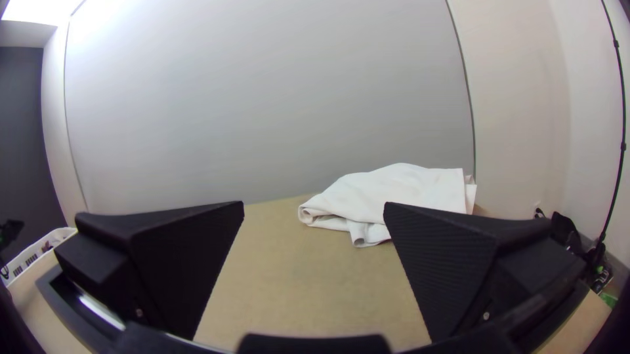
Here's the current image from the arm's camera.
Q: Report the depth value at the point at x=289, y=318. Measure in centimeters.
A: Approx. 19.8 centimeters
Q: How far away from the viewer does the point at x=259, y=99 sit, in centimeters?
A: Approx. 64.3 centimeters
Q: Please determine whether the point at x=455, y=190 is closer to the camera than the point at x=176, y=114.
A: Yes
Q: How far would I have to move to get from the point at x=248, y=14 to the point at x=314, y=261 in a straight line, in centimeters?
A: Approx. 68.5 centimeters
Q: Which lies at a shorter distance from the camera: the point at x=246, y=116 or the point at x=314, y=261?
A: The point at x=314, y=261
